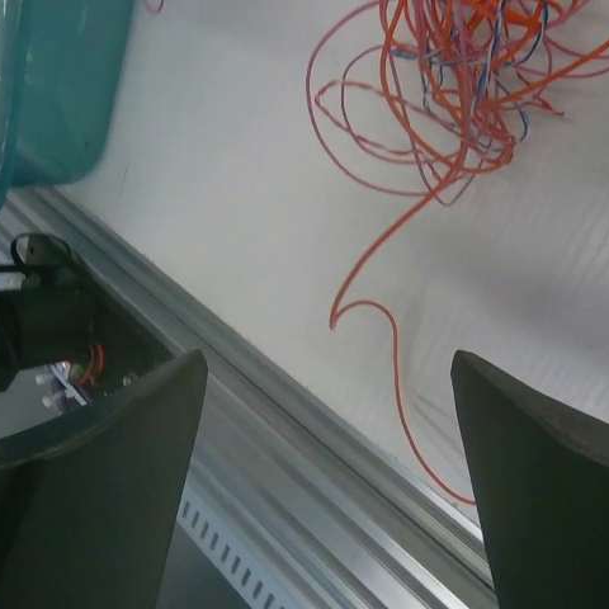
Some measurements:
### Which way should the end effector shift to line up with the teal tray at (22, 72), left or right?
Left.

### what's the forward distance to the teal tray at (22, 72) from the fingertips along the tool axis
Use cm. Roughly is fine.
21 cm.

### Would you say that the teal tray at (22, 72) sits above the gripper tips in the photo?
Yes.

